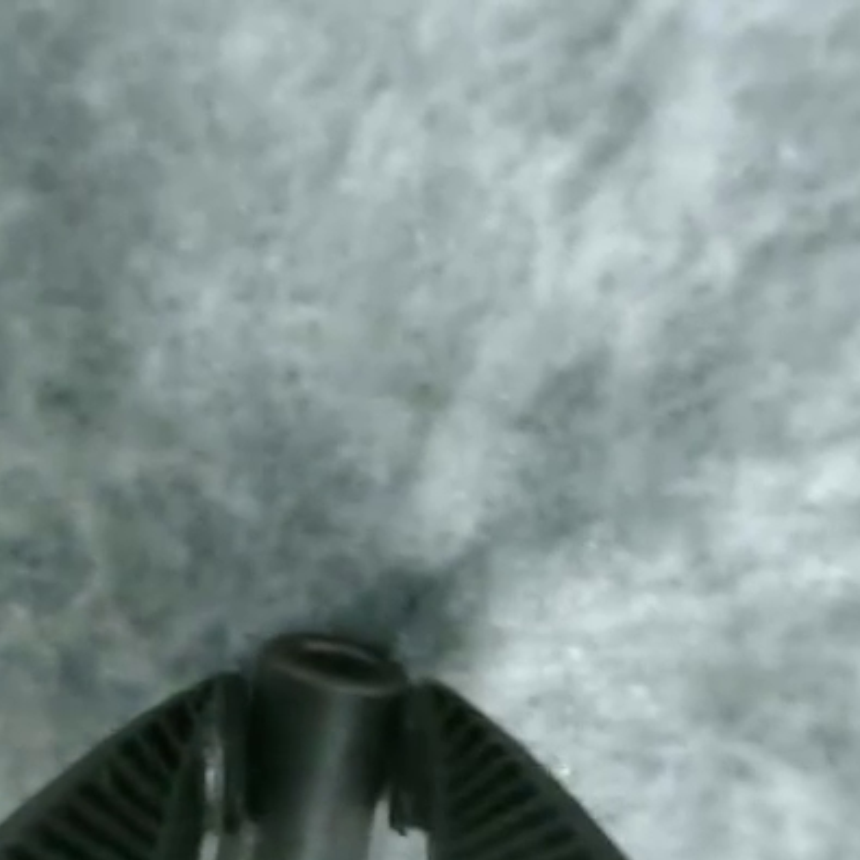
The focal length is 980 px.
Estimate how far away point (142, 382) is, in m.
0.114
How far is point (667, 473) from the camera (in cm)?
10.2
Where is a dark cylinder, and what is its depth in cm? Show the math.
Location: (327, 695)
Edges: (244, 783), (374, 810)
Size in pixels = sqrt((374 - 244)^2 + (810 - 783)^2) = 133 px
Physical size: about 1.5 cm
Distance = focal length * physical size / size in pixels = 980 * 1.5 / 133 = 11.1 cm
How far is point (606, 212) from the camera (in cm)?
9.9
